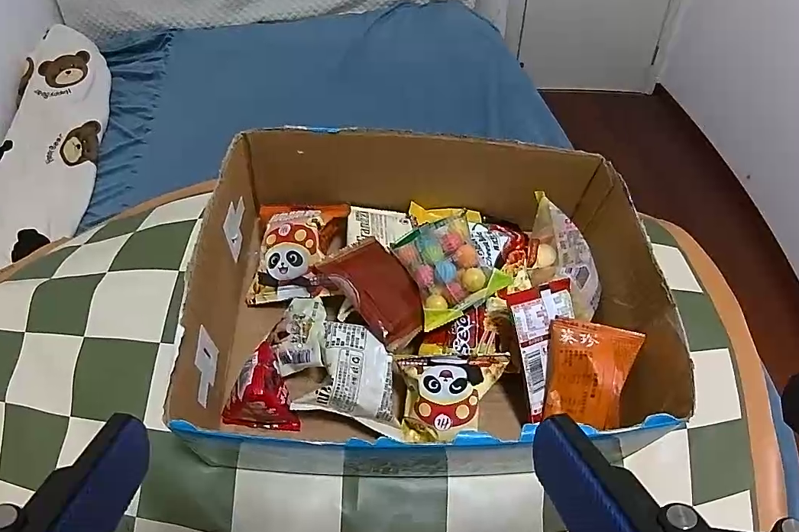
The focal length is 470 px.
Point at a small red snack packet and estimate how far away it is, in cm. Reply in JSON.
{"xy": [261, 396], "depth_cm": 30.2}
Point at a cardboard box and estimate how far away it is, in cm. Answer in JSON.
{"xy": [270, 166], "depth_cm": 40.1}
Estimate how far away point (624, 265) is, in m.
0.342
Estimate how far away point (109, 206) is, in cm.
100.5
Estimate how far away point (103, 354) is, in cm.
37.0
